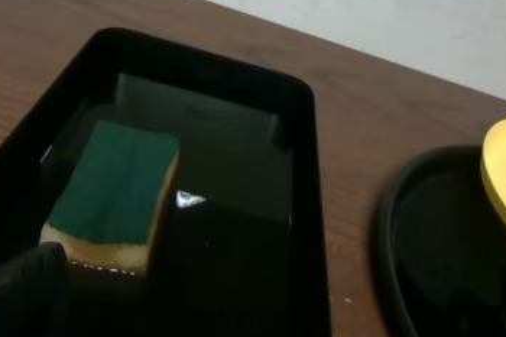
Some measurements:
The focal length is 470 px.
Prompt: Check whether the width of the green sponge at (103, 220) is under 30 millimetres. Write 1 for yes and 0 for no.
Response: 0

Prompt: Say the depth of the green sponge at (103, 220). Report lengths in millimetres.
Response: The depth is 253 millimetres.

